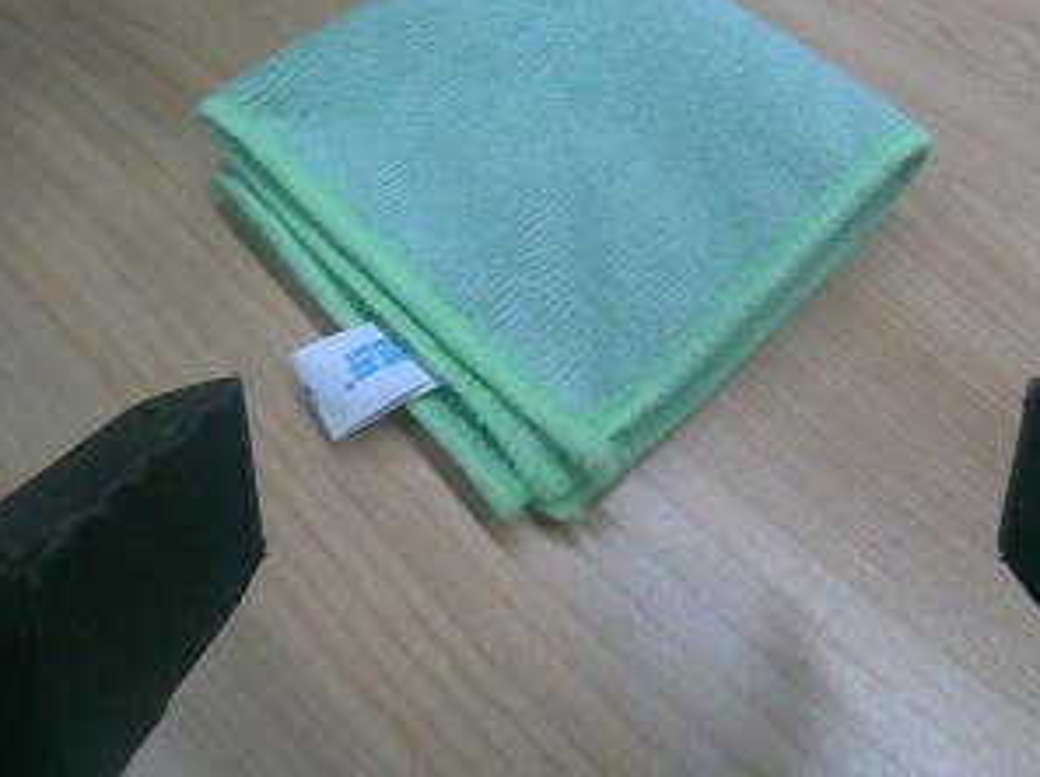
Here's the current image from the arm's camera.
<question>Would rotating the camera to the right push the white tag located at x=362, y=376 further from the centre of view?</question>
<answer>Yes.</answer>
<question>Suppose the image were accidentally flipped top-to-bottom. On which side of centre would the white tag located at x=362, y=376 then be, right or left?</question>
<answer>Left.</answer>
